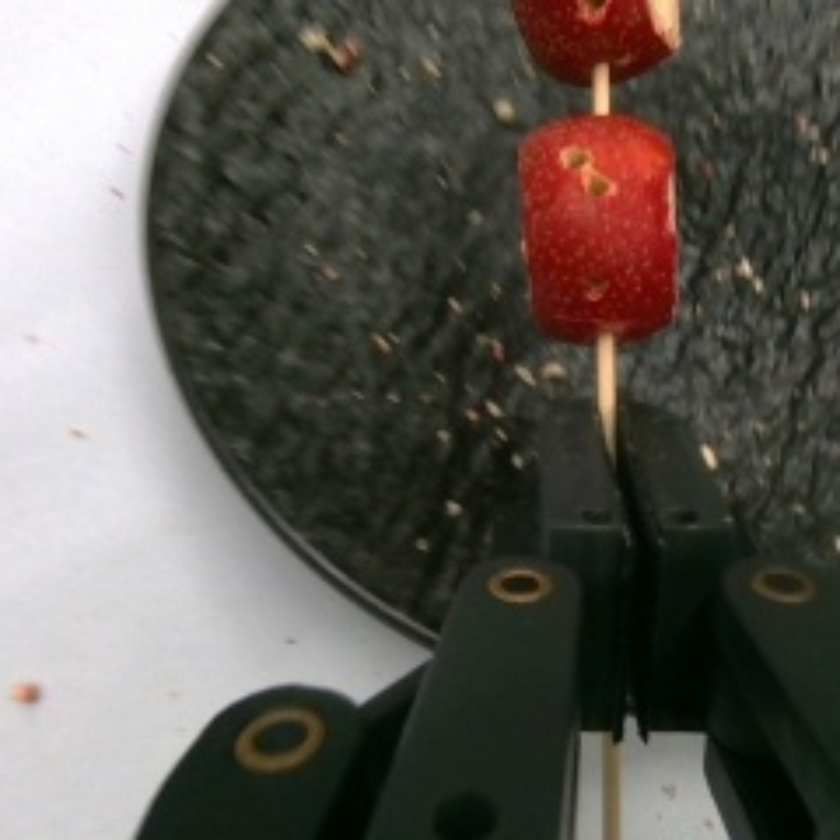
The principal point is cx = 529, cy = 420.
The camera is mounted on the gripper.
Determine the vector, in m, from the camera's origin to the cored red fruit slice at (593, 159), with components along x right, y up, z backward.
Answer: (0.008, 0.031, -0.090)
